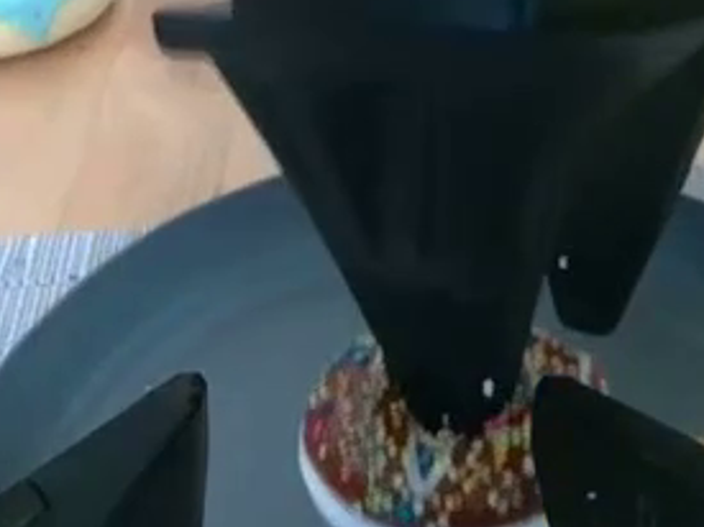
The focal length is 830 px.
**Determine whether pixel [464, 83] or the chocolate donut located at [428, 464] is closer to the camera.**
Pixel [464, 83] is closer to the camera.

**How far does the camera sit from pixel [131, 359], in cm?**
It's about 19.0 cm away.

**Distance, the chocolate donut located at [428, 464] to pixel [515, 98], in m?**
Looks like 0.054 m.

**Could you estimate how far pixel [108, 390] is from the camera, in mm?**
That's 185 mm.

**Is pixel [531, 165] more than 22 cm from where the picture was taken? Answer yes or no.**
no

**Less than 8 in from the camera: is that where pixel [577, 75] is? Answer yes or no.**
yes

